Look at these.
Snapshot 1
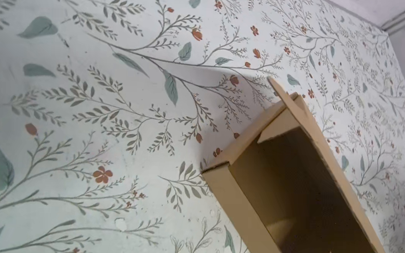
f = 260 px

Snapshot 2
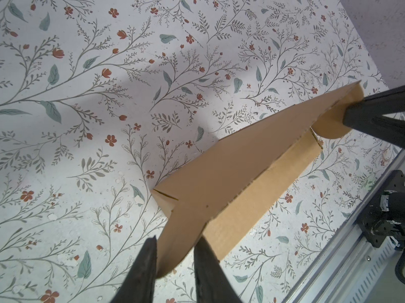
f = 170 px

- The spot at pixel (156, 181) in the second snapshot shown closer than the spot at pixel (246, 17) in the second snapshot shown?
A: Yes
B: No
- A
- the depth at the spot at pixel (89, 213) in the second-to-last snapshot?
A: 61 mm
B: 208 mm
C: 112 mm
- B
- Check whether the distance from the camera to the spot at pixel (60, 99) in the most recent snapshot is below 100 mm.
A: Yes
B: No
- B
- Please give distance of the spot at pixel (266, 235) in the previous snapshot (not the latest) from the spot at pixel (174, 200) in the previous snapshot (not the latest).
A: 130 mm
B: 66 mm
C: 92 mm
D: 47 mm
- C
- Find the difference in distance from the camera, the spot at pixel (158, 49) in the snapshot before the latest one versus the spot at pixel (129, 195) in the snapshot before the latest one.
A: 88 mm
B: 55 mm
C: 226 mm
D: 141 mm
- B
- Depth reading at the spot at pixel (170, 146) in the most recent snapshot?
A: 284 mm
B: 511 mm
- A
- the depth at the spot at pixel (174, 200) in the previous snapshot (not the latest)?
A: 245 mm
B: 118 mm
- A
